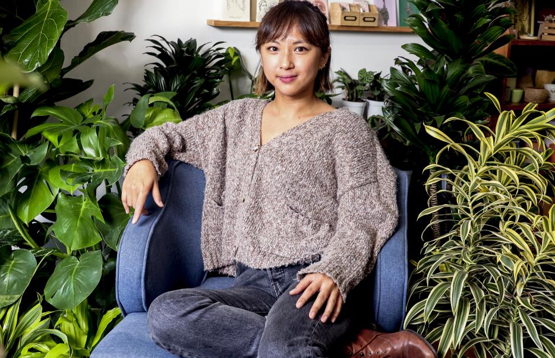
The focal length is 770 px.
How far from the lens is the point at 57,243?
2.91m

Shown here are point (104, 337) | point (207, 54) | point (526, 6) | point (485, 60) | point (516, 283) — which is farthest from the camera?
point (526, 6)

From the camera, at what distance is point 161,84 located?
2990 mm

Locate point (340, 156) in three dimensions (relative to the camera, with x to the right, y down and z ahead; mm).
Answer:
(183, -64, 2194)

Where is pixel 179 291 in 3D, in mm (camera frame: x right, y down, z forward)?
(-257, 301, 2049)

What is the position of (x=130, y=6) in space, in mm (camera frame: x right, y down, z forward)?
(-579, -682, 3139)

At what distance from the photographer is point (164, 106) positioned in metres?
2.68

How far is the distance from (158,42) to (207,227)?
1153 mm

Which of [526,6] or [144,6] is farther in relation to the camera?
[526,6]

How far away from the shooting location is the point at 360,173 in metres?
2.16

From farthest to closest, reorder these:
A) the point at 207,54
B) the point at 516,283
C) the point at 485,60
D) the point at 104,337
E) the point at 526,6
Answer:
the point at 526,6
the point at 207,54
the point at 485,60
the point at 104,337
the point at 516,283

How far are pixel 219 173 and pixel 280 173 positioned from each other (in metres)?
0.22

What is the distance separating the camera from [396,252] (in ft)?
6.84

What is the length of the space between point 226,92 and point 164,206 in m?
1.22

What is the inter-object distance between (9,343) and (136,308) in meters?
0.59

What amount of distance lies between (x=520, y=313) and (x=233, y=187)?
0.93 metres

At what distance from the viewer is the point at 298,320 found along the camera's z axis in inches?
74.3

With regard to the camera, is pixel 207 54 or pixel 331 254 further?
pixel 207 54

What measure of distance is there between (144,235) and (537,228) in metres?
1.06

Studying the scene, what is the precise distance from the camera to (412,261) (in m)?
2.21

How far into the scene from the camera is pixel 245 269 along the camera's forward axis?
7.51 ft

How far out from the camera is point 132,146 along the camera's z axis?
7.54ft

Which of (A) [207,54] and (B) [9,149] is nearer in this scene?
(B) [9,149]
